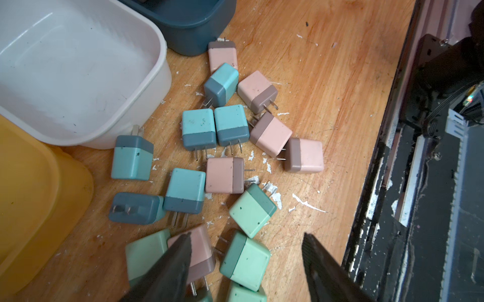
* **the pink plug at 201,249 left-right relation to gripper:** left
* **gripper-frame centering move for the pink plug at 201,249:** left: 2 inches and down: 3 inches
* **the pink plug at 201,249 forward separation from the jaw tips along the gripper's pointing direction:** 2 inches
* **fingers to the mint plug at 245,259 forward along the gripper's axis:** 2 inches
